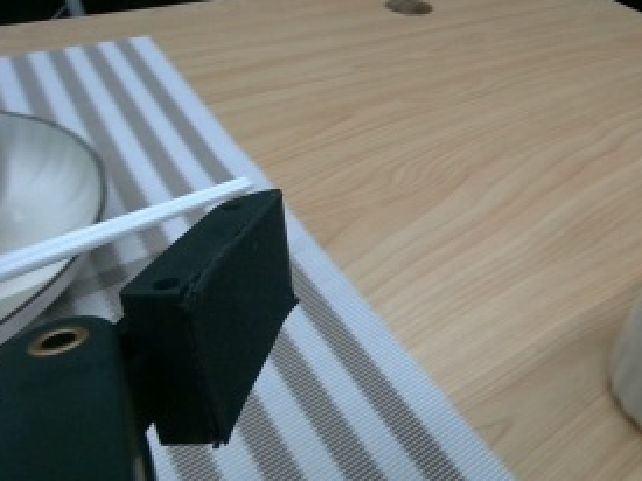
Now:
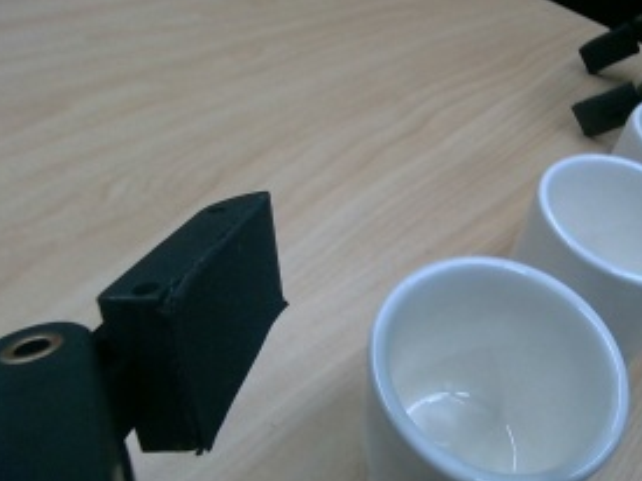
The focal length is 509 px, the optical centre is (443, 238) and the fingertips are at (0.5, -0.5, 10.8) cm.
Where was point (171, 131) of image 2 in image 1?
[427, 137]
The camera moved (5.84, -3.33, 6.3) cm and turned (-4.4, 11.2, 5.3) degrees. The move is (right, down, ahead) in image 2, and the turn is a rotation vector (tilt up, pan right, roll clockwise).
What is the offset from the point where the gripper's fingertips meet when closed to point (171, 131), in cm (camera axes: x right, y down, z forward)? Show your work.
In image 1: (427, 137)
Lens distortion: small
Without the rotation = (427, 137) rotated by (4.4, -11.2, -5.3) degrees = (313, 99)
Disparity in x = 313 − 171 = 142 px
Pixels from centre = 313 − 443 = -130 px
Depth = (focal length × move right − pixels from centre × move ahead) ÷ disparity = (509 × 5.84 − (-130) × 6.3) ÷ 142 = (2972.56 − (-819)) ÷ 142 = 3791.56 ÷ 142 = 26.7 cm
Right of the camera ≈ -14.4 cm
Down from the camera ≈ -5.7 cm
Offset = (right, down, depth) − fingertips = (-14.4, -5.7, 26.7) − (0.5, -0.5, 10.8) = (-14.9, -5.2, 15.9) cm
Between the fingers? no
